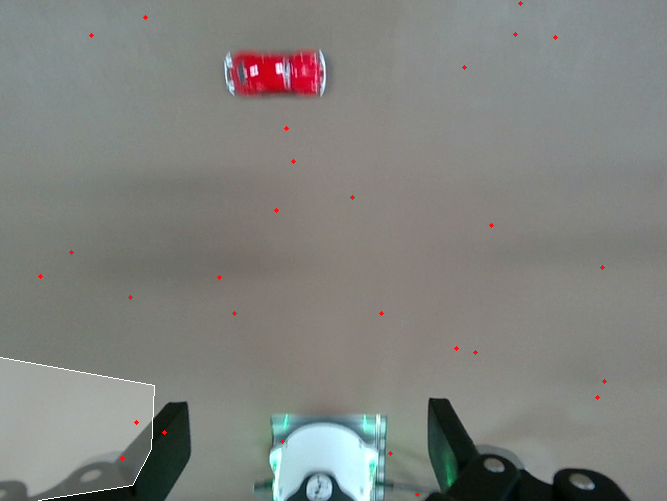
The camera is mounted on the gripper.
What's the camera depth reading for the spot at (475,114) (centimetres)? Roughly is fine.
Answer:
The depth is 49 centimetres.
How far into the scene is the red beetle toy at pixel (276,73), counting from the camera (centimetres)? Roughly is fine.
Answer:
Estimated at 46 centimetres.
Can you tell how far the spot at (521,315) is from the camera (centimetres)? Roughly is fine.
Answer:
Depth: 60 centimetres.
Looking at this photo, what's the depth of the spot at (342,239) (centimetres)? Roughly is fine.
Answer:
56 centimetres, roughly.
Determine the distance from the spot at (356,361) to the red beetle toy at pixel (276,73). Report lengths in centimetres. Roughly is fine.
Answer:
That's roughly 43 centimetres.
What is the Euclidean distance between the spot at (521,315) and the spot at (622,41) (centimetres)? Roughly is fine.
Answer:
I get 37 centimetres.
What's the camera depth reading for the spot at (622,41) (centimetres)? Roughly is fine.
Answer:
Around 46 centimetres.
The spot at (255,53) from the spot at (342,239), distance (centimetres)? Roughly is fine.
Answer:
Somewhere around 25 centimetres.
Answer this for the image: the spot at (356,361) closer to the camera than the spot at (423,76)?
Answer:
no
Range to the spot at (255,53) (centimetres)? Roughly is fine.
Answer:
About 47 centimetres from the camera.
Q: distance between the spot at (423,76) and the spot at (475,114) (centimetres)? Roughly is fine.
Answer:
Best guess: 8 centimetres.
